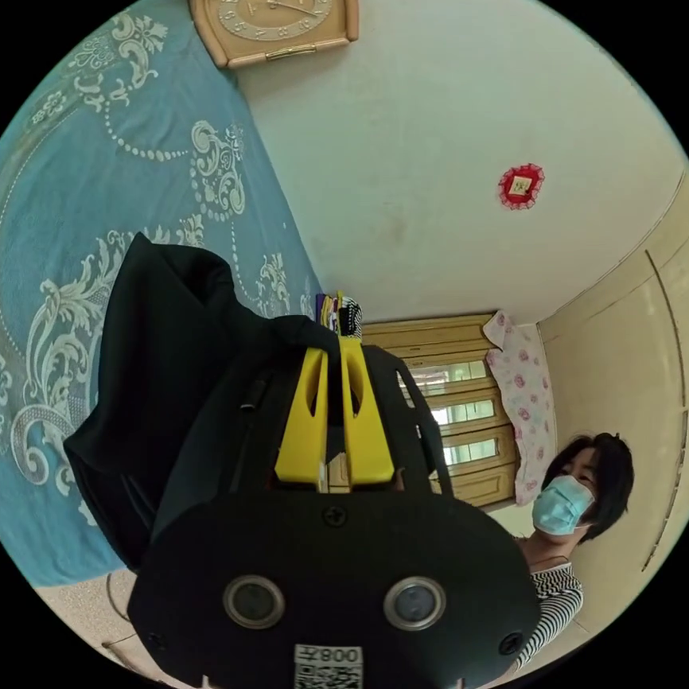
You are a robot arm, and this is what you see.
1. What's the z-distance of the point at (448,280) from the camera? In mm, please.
about 1611 mm
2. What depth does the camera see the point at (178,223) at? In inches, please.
about 10.8 in
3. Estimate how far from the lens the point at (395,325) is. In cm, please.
about 225.7 cm
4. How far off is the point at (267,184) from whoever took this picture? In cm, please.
about 62.6 cm
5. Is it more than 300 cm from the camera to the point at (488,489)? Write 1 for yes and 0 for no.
0
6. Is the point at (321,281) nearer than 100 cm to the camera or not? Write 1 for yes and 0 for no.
0
